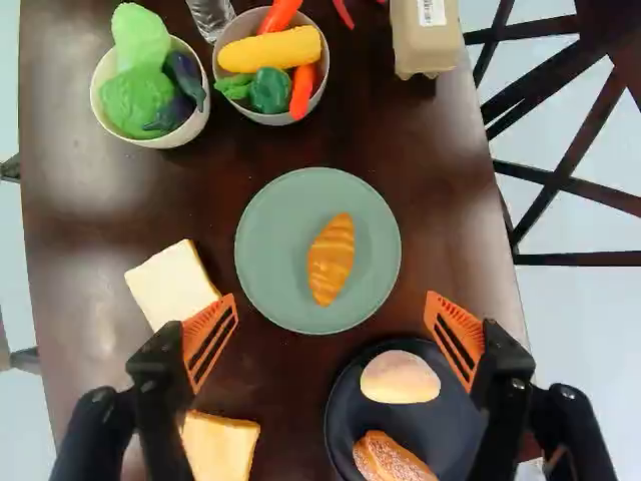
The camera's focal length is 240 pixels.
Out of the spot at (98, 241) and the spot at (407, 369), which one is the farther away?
the spot at (98, 241)

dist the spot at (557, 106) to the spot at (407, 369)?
~1578 mm

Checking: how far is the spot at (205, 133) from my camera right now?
~392 mm

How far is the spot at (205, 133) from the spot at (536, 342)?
~1507 mm

